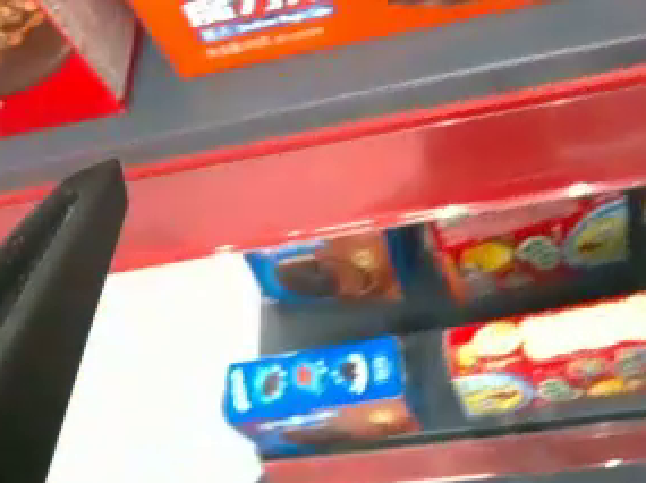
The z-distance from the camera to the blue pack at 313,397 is 20.8 inches.
